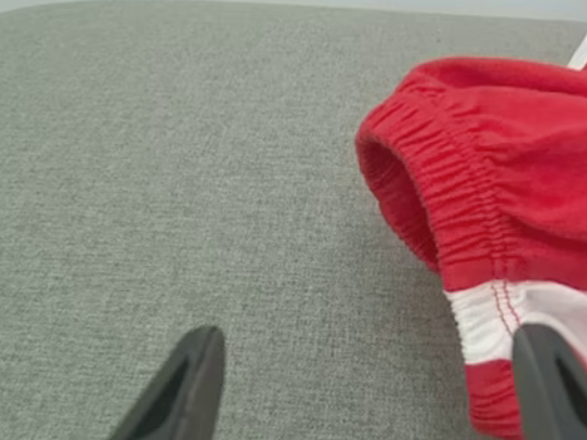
- Camera-to-elastic waistband near [449, 195] range? Use a full sentence.
- The range from the camera to the elastic waistband near [449, 195] is 15.4cm.
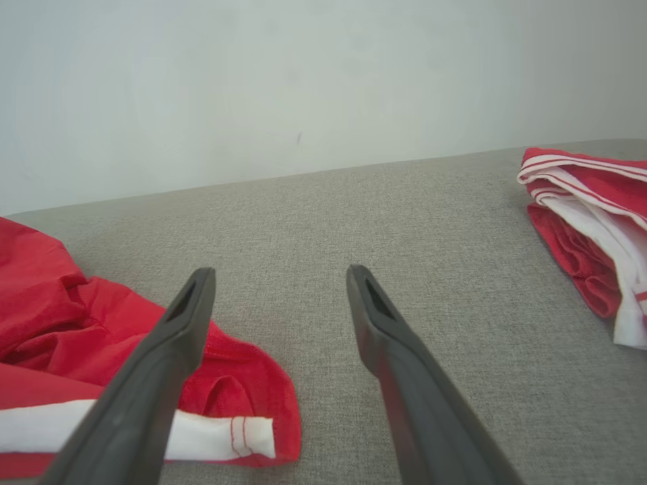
- Camera-to-point at [329, 438] range? Use a full sentence.
- The range from the camera to the point at [329, 438] is 14.1cm.
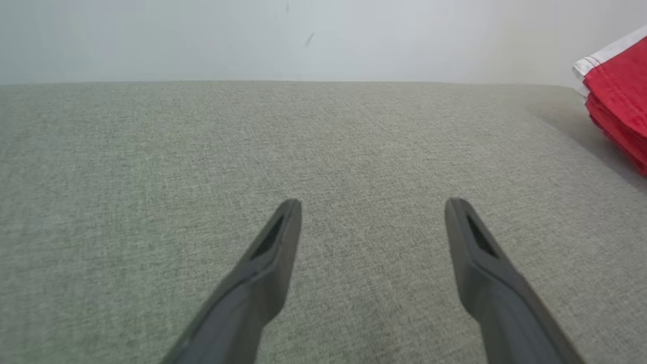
- Camera-to-point at [63, 38] range? Use a full sentence.
- The range from the camera to the point at [63, 38] is 41.5cm.
